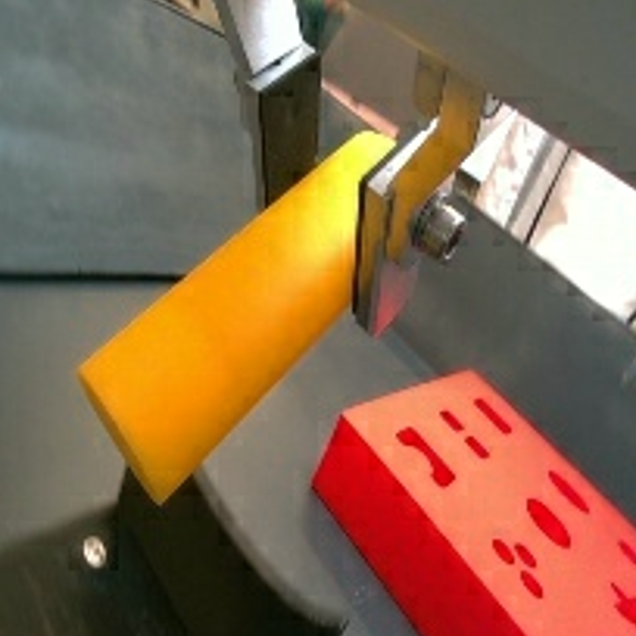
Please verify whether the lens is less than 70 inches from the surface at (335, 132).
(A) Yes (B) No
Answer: (A) Yes
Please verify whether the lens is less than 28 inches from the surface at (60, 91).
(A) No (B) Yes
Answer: (B) Yes
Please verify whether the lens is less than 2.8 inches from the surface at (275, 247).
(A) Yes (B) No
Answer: (B) No
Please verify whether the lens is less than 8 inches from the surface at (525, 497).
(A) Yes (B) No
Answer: (B) No
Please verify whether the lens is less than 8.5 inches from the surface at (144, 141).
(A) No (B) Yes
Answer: (A) No
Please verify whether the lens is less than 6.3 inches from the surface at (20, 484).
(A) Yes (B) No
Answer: (B) No
